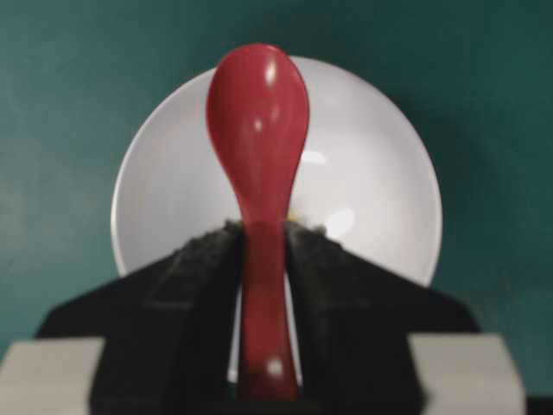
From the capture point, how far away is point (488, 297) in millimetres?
301

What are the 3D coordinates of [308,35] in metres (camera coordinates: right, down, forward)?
(0.020, -0.102, 0.318)

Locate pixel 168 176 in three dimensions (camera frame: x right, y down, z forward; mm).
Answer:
(-54, -20, 290)

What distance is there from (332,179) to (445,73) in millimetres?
85

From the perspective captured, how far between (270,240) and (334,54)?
0.18 m

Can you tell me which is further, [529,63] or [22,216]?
[22,216]

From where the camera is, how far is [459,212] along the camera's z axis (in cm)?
30.4

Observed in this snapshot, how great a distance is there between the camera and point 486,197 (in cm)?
30.2

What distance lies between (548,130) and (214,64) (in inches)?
7.38

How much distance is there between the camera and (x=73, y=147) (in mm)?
339

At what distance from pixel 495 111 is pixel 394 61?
2.40 inches

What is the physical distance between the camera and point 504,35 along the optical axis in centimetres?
30.2

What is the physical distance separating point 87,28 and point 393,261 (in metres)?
0.23

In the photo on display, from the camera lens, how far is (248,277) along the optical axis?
0.519 ft

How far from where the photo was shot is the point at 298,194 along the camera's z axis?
306 millimetres

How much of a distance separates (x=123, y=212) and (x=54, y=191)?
3.62 inches

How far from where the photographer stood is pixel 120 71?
0.34 m

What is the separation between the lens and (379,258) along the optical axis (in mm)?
281

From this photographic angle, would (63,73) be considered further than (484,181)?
Yes

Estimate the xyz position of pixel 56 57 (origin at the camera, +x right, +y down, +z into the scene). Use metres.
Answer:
(-0.132, -0.097, 0.342)
